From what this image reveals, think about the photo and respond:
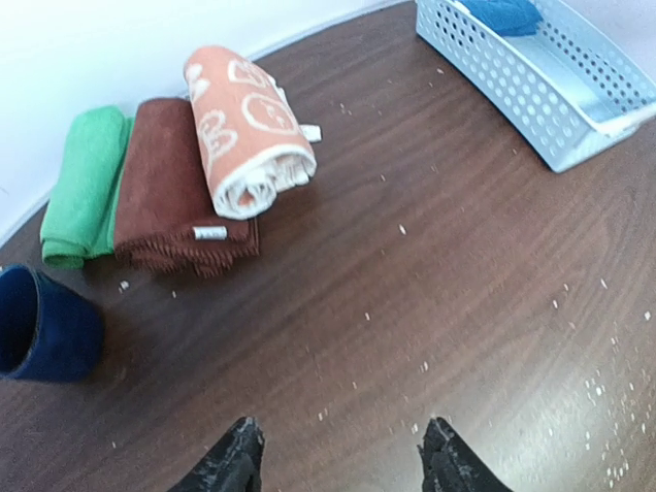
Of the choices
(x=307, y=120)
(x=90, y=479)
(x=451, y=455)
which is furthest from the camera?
(x=307, y=120)

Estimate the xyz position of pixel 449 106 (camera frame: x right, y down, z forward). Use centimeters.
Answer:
(13.1, -15.3, 34.3)

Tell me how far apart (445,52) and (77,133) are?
16.81 inches

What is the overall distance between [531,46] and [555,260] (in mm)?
344

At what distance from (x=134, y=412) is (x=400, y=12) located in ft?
1.910

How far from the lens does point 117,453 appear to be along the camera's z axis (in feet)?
0.718

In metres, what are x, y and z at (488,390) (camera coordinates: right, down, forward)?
(0.123, 0.110, 0.230)

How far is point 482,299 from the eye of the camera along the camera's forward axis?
25.9cm

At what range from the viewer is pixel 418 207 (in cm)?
29.5

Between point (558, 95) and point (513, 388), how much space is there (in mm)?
255

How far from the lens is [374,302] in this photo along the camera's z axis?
0.263 meters

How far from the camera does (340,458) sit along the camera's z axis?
0.218 metres

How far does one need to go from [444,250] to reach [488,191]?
0.262ft

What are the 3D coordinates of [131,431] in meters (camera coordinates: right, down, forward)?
(-0.164, 0.151, 0.227)

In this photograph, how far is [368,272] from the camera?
273 millimetres

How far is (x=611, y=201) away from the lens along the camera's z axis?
0.954 ft

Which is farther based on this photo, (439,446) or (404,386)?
(404,386)

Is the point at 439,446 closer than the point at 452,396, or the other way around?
the point at 439,446

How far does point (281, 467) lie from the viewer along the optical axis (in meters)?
0.216

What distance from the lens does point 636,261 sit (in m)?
0.262

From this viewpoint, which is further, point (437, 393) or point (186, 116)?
point (186, 116)

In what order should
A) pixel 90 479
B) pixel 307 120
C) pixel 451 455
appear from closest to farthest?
pixel 451 455
pixel 90 479
pixel 307 120

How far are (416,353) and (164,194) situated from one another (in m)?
0.225
